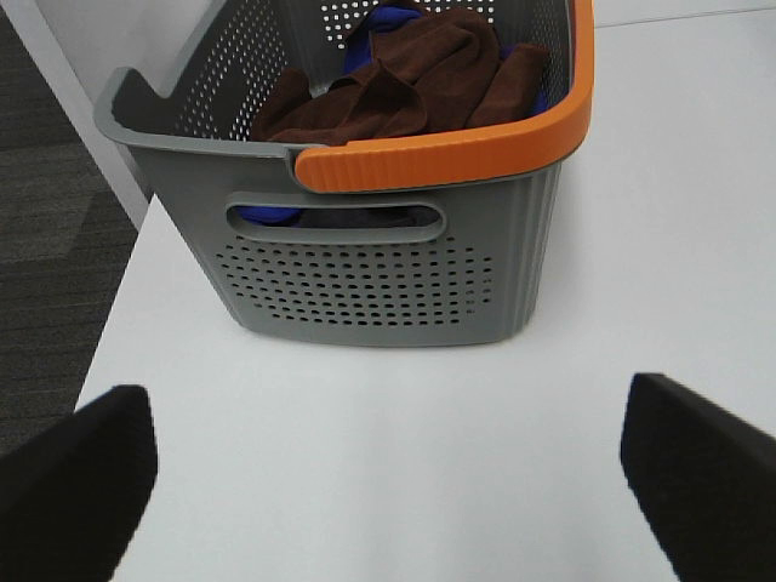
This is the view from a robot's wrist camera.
**How far forward, along the gripper's axis, is the grey plastic laundry basket at (x=365, y=292) from the tips of the jaws?**
Ignoring sideways offset, the grey plastic laundry basket at (x=365, y=292) is ahead of the fingertips along the approach axis by 0.242 m.

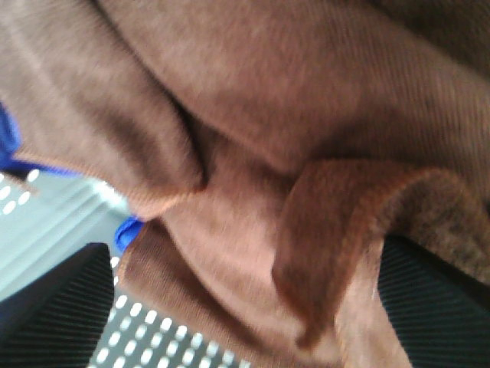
**How far forward, along the gripper's axis, is the brown towel at (x=252, y=154) from the tips of the jaws?**
Ignoring sideways offset, the brown towel at (x=252, y=154) is ahead of the fingertips along the approach axis by 0.030 m.

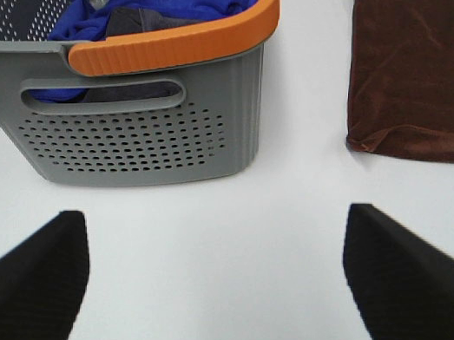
**How far forward, along the gripper's axis, is the grey basket at (x=145, y=101) from the tips of the jaws?**
Ignoring sideways offset, the grey basket at (x=145, y=101) is ahead of the fingertips along the approach axis by 0.209 m.

